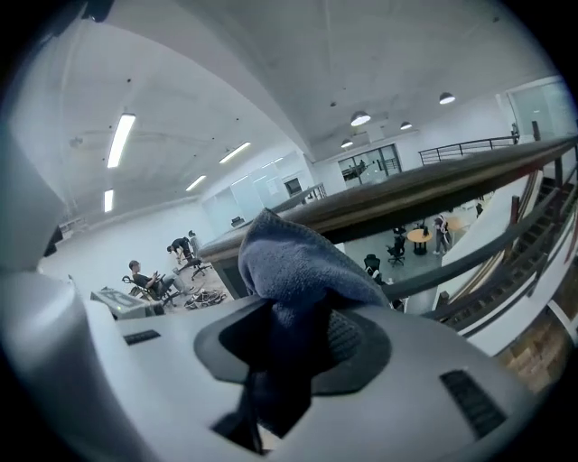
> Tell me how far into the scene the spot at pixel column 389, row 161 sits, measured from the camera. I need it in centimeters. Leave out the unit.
653
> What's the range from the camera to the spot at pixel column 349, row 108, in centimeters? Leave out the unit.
353
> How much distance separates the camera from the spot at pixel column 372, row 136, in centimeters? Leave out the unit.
504
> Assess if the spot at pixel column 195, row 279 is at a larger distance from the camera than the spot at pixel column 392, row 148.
no
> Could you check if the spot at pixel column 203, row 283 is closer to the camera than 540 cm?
yes
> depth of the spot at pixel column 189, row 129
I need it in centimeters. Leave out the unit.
294
